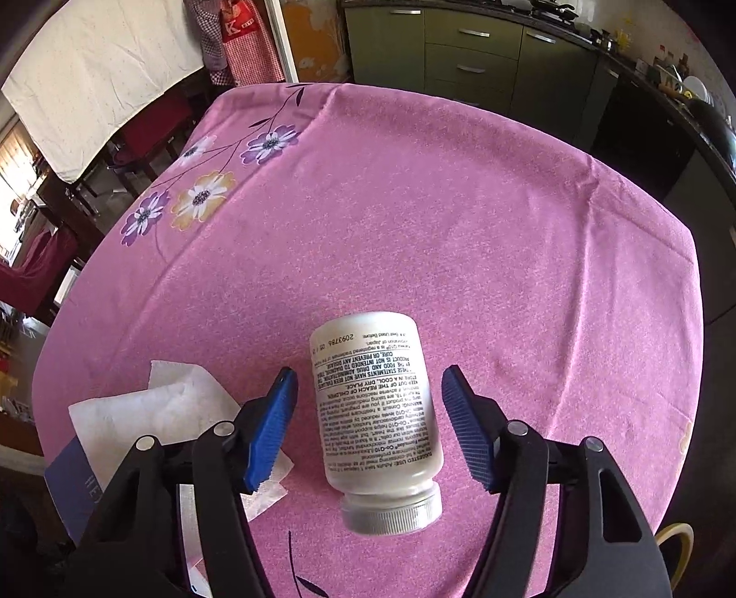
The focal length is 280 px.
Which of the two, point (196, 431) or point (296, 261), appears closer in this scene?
point (196, 431)

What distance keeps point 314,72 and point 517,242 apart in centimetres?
128.3

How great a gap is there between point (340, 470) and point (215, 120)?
42.4 centimetres

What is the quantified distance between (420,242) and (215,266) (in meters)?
0.139

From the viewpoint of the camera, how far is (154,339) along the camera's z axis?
15.7cm

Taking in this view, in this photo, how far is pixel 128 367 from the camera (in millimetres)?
149

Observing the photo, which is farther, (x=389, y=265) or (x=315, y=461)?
(x=389, y=265)

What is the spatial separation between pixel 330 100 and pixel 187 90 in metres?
1.596

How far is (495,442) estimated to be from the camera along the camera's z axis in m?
0.067

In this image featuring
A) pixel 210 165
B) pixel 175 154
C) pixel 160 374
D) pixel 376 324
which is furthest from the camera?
pixel 175 154

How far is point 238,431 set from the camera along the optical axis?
0.072 meters

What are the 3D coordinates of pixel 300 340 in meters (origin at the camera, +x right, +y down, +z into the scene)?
(-0.036, 0.022, 0.149)

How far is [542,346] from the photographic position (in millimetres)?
134

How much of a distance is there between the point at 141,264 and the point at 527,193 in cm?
32.5

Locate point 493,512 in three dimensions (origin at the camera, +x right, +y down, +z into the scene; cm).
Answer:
(6.1, 10.3, 9.9)

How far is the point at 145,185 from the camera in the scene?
1.439m

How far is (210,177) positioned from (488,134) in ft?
0.850

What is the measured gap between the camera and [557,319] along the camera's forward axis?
0.139 m

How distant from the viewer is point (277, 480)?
0.115m

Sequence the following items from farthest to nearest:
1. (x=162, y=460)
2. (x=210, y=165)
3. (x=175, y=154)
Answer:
(x=175, y=154)
(x=210, y=165)
(x=162, y=460)

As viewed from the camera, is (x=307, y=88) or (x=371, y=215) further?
(x=307, y=88)

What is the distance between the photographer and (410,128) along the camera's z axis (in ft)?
0.714

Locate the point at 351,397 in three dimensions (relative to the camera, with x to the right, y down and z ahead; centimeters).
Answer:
(-0.5, 3.2, 9.0)
